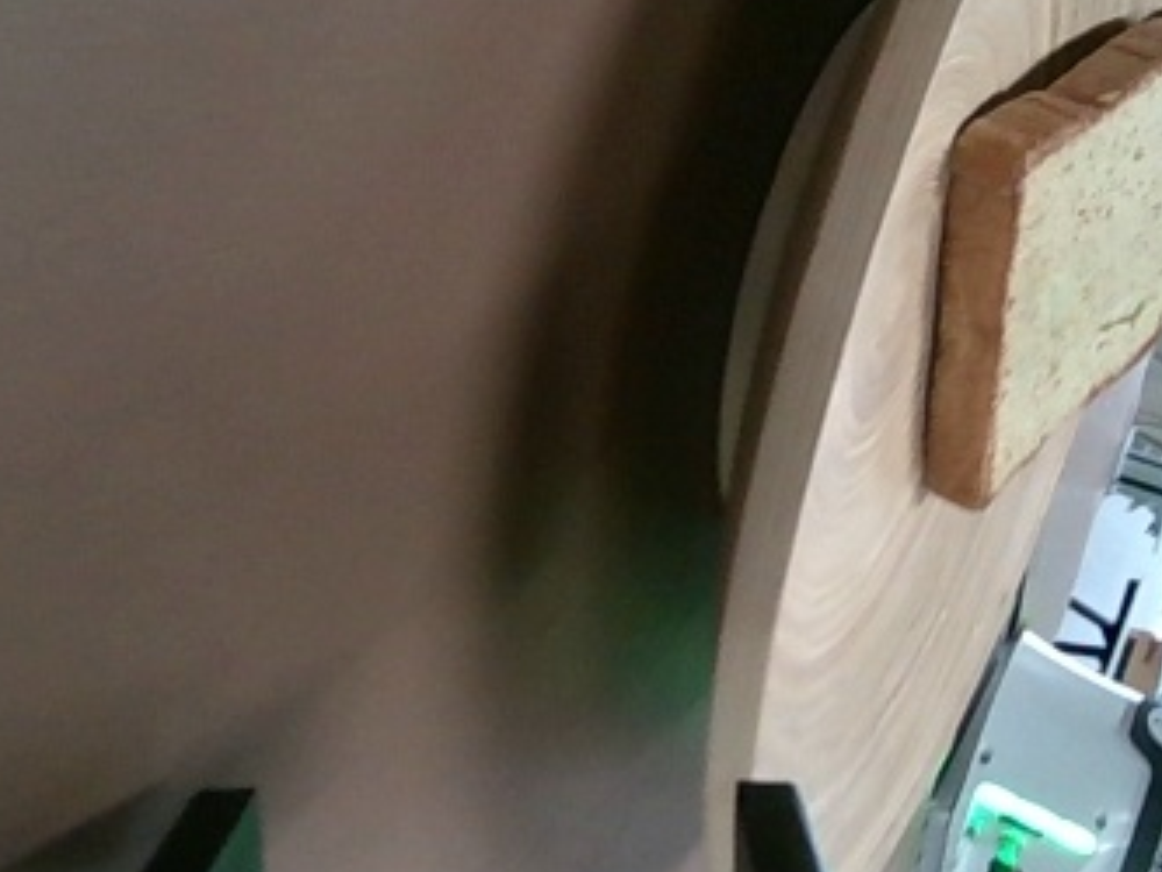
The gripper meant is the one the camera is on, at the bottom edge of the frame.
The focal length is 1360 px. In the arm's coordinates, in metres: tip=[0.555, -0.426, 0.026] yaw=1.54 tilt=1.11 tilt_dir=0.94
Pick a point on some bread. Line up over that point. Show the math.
Bread: at (1083, 238)
Spot straight below the gripper: (299, 744)
Gap right in the image ≈ 0.167 m
Gap up in the image ≈ 0.006 m
Image right, in the arm's axes = (cos(yaw), sin(yaw)) = (cos(1.54), sin(1.54)) = (0.031, 1.000)
Image up, in the arm's axes = (-sin(yaw), cos(yaw)) = (-1.000, 0.031)
Move = gap right × image right + gap up × image up = 0.167 × (0.031, 1.000) + 0.006 × (-1.000, 0.031) = (-0.001, 0.167) m
Goal = tip + move = (0.555, -0.426) + (-0.001, 0.167) = (0.554, -0.259) m
Length of the move = √((-0.001)² + 0.167²) = 0.167 m
Lined up to begin with (within 0.02 m)? 0.167 ≥ 0.02, so no
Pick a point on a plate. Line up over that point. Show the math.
Plate: at (909, 573)
Spot straight below the gripper: (299, 744)
Gap right in the image ≈ 0.152 m
Gap up in the image ≈ -0.081 m, after correcting for the viewing angle (in raw pixels, the point is above the landing spot)
Image right, in the arm's axes = (cos(yaw), sin(yaw)) = (cos(1.54), sin(1.54)) = (0.031, 1.000)
Image up, in the arm's axes = (-sin(yaw), cos(yaw)) = (-1.000, 0.031)
Move = gap right × image right + gap up × image up = 0.152 × (0.031, 1.000) + (-0.081) × (-1.000, 0.031) = (0.086, 0.149) m
Goal = tip + move = (0.555, -0.426) + (0.086, 0.149) = (0.641, -0.277) m
Length of the move = √(0.086² + 0.149²) = 0.172 m
Lined up to begin with (within 0.02 m)? 0.172 ≥ 0.02, so no
